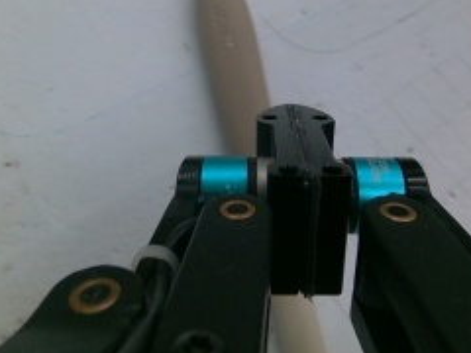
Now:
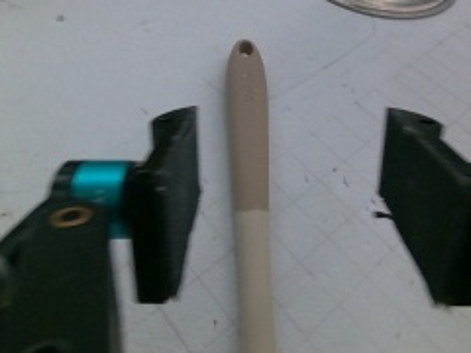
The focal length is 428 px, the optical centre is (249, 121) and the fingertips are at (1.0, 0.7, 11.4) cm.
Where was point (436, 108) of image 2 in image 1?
out of view
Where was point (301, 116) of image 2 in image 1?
[372, 78]
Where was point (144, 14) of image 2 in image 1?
out of view
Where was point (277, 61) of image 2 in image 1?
[346, 5]
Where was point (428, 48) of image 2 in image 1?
out of view
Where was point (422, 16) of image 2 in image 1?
out of view
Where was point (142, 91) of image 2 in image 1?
[184, 21]
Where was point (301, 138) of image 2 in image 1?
[372, 105]
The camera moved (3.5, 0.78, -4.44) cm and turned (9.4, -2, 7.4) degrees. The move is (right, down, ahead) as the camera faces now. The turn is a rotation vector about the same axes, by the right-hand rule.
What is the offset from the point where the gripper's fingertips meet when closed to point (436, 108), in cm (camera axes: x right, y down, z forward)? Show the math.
In image 1: out of view, so can't triangulate
Depth by eye ≈ 26.4 cm
Right of the camera = (x - centre x) × depth / focal length = (436 - 249) × 26.4 / 428 = 11.5 cm
Down from the camera = (y - centre y) × depth / focal length = (108 - 121) × 26.4 / 428 = -0.8 cm
From the fingertips = (right, down, depth) - fingertips = (11.5, -0.8, 26.4) - (1.0, 0.7, 11.4) = (10.5, -1.5, 15.0) cm
If I closed now, would that point be between the fingertips? no
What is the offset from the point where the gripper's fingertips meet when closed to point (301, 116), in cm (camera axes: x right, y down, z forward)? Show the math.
In image 1: (372, 78)
Lens distortion: small
With the camera's turn undone = (372, 78) rotated by (-9.4, 2, -7.4) degrees = (385, 132)
Parallax in x = 385 - 301 = 84 px
Pixels from centre = 385 - 249 = 136 px
Depth = (focal length × move right - pixels from centre × move ahead) / parallax = (428 × 3.5 - 136 × (-4.44)) / 84 = (1498 - (-603.84)) / 84 = 2101.84 / 84 = 25.0 cm
Right of the camera = (x - centre x) × depth / focal length = (301 - 249) × 25.0 / 428 = 3.0 cm
Down from the camera = (y - centre y) × depth / focal length = (116 - 121) × 25.0 / 428 = -0.3 cm
From the fingertips = (right, down, depth) - fingertips = (3.0, -0.3, 25.0) - (1.0, 0.7, 11.4) = (2.0, -1.0, 13.6) cm
If I closed now, would that point be between the fingertips? no
